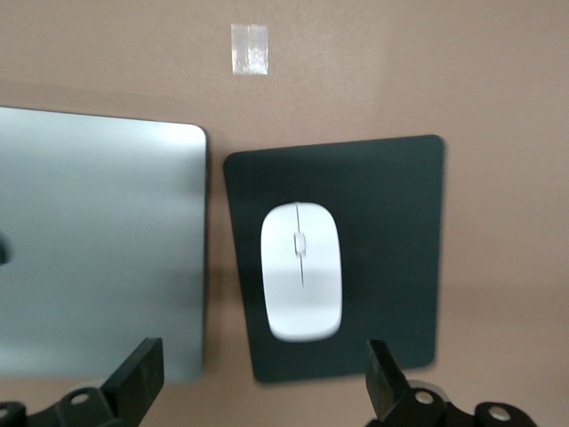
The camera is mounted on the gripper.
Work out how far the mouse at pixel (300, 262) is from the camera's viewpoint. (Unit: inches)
Depth: 10.6 in.
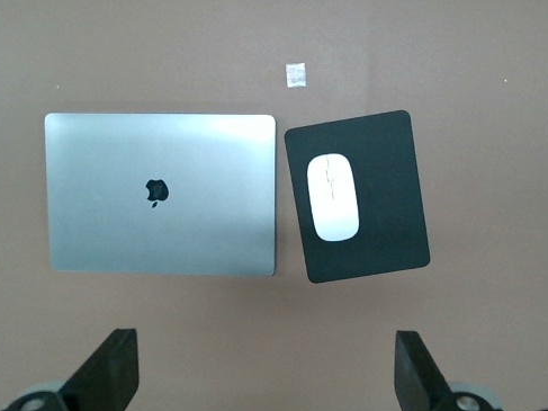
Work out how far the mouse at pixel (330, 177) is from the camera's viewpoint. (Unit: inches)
Depth: 22.1 in.
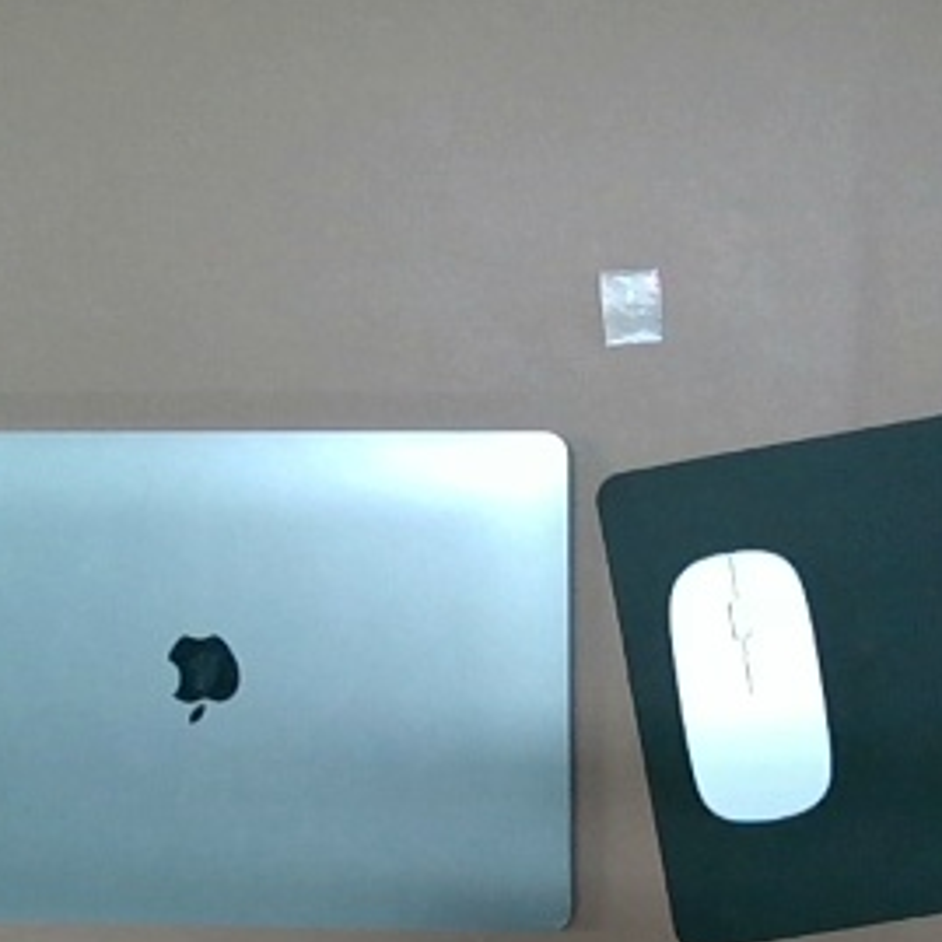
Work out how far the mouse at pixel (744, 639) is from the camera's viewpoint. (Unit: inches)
Depth: 22.2 in.
